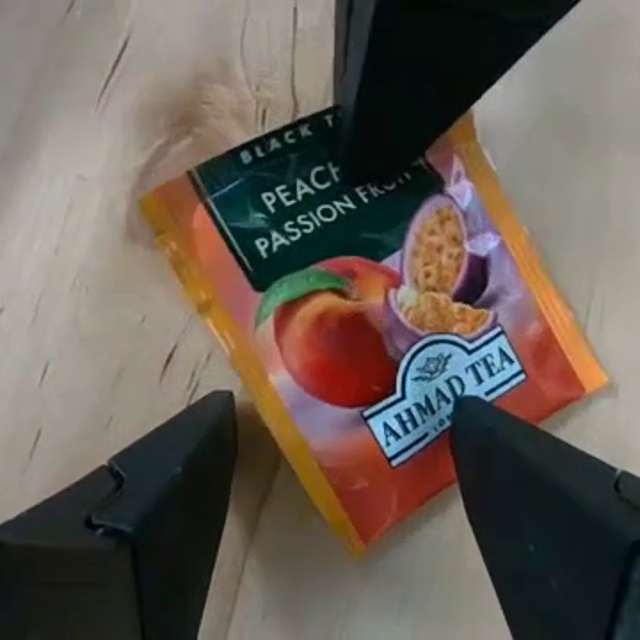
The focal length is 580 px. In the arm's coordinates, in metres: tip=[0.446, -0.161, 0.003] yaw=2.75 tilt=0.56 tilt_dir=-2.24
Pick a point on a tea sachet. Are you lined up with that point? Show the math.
Tea sachet: pixel (377, 329)
Going straight down, the gripper lands at: (354, 425)
Offset right in the image ≈ 0.001 m
Offset up in the image ≈ 0.016 m
Image right, in the arm's axes = (cos(yaw), sin(yaw)) = (cos(2.75), sin(2.75)) = (-0.924, 0.382)
Image up, in the arm's axes = (-sin(yaw), cos(yaw)) = (-0.382, -0.924)
Move = offset right · image right + offset up · image up = 0.001 · (-0.924, 0.382) + 0.016 · (-0.382, -0.924) = (-0.007, -0.014) m
Target = tip + move = (0.446, -0.161) + (-0.007, -0.014) = (0.439, -0.175) m
Length of the move = √((-0.007)² + (-0.014)²) = 0.016 m
Lined up (within 0.02 m)? 0.016 < 0.02, so yes
